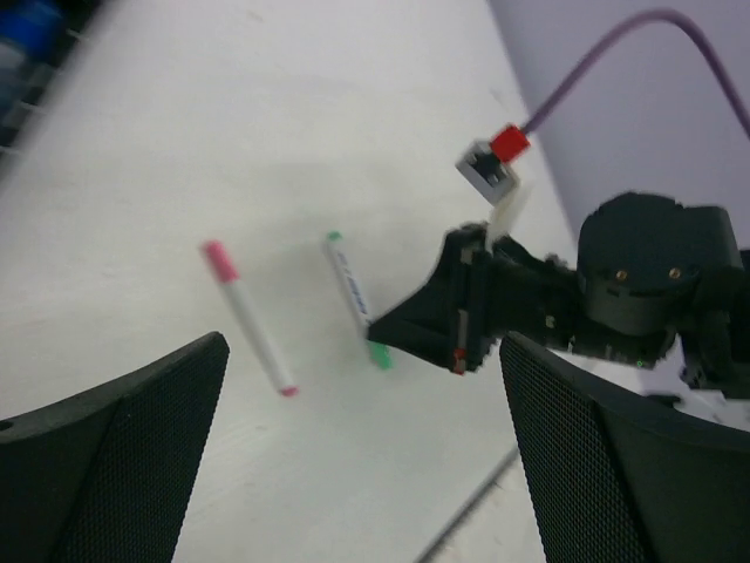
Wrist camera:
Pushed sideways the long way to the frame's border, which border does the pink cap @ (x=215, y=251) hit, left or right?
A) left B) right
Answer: B
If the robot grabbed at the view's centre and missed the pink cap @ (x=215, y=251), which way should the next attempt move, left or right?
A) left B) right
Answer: A
